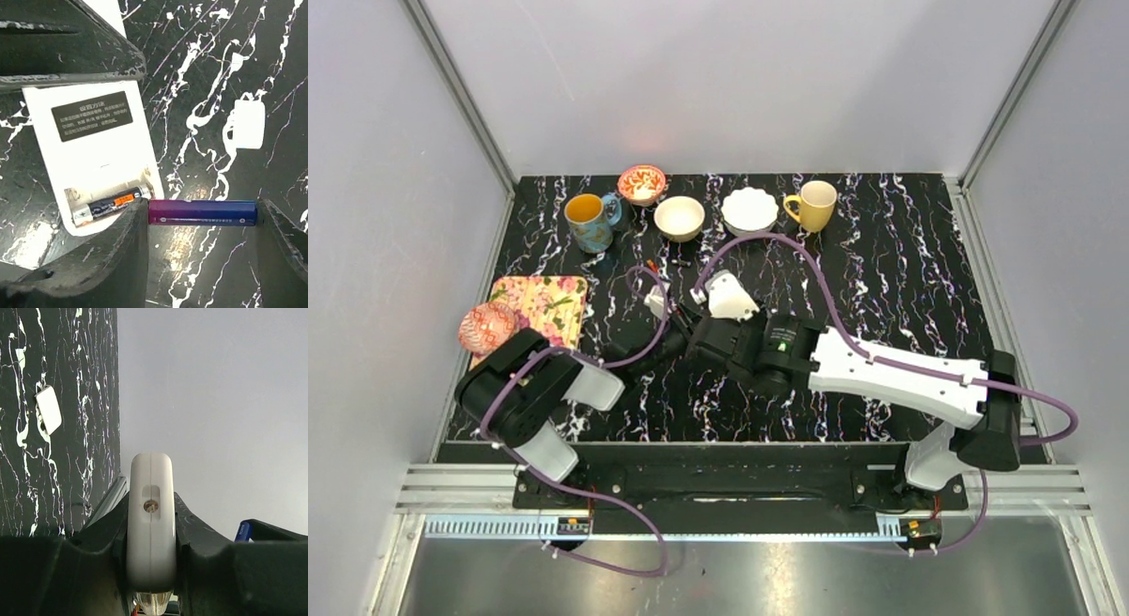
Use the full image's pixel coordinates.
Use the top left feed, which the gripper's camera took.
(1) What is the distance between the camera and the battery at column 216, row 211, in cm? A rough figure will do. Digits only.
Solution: 14
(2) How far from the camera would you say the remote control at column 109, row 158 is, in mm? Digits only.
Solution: 193
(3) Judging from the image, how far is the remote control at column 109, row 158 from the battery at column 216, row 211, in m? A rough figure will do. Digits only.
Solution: 0.07
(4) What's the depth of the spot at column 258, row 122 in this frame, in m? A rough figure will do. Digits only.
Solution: 0.38
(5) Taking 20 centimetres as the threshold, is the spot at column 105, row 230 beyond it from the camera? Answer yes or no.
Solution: No
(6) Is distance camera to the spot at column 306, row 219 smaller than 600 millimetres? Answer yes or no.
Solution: Yes
